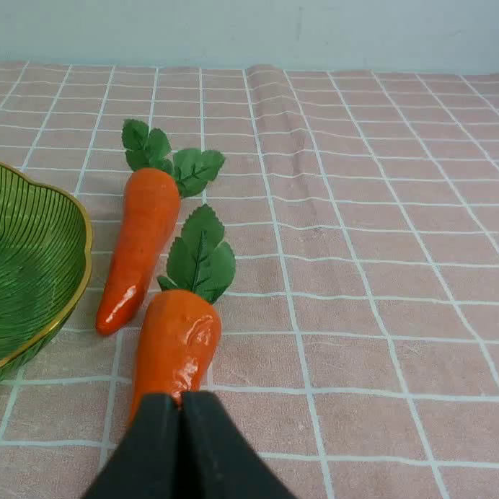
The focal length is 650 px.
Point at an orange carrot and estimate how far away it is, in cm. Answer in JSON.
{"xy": [180, 332], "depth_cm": 30.6}
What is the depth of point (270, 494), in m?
0.081
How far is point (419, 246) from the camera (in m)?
0.437
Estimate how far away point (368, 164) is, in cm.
53.6
